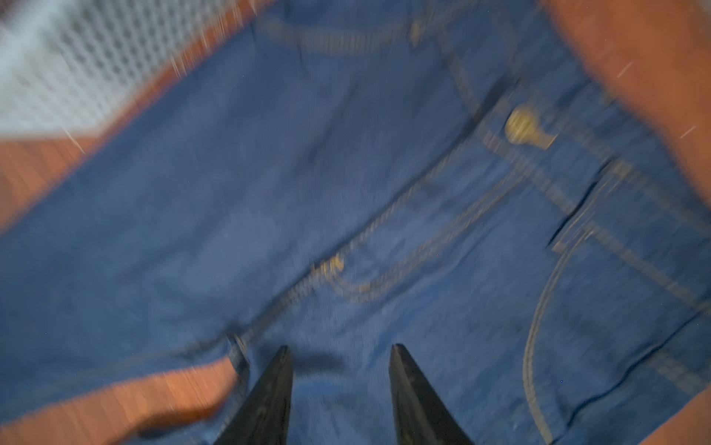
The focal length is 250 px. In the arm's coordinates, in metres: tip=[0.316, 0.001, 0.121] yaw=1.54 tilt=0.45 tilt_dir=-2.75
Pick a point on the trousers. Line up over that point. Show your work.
Trousers: pixel (269, 192)
Going straight down, the gripper lands at: (365, 276)
Error right in the image ≈ -0.084 m
Error up in the image ≈ 0.063 m
Image right, in the arm's axes = (cos(yaw), sin(yaw)) = (cos(1.54), sin(1.54)) = (0.031, 1.000)
Image up, in the arm's axes = (-sin(yaw), cos(yaw)) = (-1.000, 0.031)
Move = error right × image right + error up × image up = -0.084 × (0.031, 1.000) + 0.063 × (-1.000, 0.031) = (-0.066, -0.082) m
New position = tip + move = (0.316, 0.001) + (-0.066, -0.082) = (0.250, -0.081) m
Length of the move = √((-0.066)² + (-0.082)²) = 0.105 m
Lined up to begin with (within 0.02 m)? 0.105 ≥ 0.02, so no
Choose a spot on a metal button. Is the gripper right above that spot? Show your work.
Metal button: pixel (521, 125)
Going straight down, the gripper lands at: (365, 276)
Error right in the image ≈ 0.110 m
Error up in the image ≈ 0.105 m
Image right, in the arm's axes = (cos(yaw), sin(yaw)) = (cos(1.54), sin(1.54)) = (0.031, 1.000)
Image up, in the arm's axes = (-sin(yaw), cos(yaw)) = (-1.000, 0.031)
Move = error right × image right + error up × image up = 0.110 × (0.031, 1.000) + 0.105 × (-1.000, 0.031) = (-0.102, 0.113) m
New position = tip + move = (0.316, 0.001) + (-0.102, 0.113) = (0.214, 0.114) m
Length of the move = √((-0.102)² + 0.113²) = 0.152 m
Lined up (within 0.02 m)? 0.152 ≥ 0.02, so no
